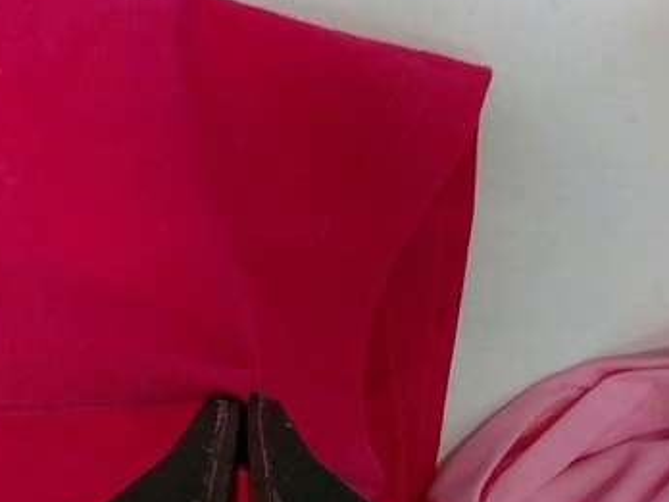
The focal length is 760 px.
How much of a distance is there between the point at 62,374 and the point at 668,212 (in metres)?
0.18

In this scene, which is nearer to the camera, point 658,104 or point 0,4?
point 0,4

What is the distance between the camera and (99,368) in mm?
196

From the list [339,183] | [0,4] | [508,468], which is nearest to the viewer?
[0,4]

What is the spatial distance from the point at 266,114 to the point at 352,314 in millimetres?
60

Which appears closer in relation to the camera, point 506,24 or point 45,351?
point 45,351

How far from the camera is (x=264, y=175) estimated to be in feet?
0.67

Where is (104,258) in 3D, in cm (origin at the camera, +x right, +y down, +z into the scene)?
(-6.0, 0.2, 19.3)

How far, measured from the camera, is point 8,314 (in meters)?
0.19

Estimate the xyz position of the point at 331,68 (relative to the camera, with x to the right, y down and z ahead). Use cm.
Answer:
(-0.1, -4.8, 20.5)

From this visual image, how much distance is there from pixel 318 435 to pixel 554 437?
75 mm

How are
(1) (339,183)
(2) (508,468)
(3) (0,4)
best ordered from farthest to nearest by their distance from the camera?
1. (2) (508,468)
2. (1) (339,183)
3. (3) (0,4)

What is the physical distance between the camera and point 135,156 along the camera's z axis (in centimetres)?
19.4

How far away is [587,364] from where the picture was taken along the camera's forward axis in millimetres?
245

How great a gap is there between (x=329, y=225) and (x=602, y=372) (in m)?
0.10

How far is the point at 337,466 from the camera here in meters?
0.22

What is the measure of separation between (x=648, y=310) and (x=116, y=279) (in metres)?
0.16

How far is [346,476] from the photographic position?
0.22 meters

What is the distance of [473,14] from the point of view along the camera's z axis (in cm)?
21.4

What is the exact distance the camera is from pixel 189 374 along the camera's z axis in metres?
0.20

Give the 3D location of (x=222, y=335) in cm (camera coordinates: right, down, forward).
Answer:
(-3.1, 2.3, 20.4)

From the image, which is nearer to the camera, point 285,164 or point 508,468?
point 285,164
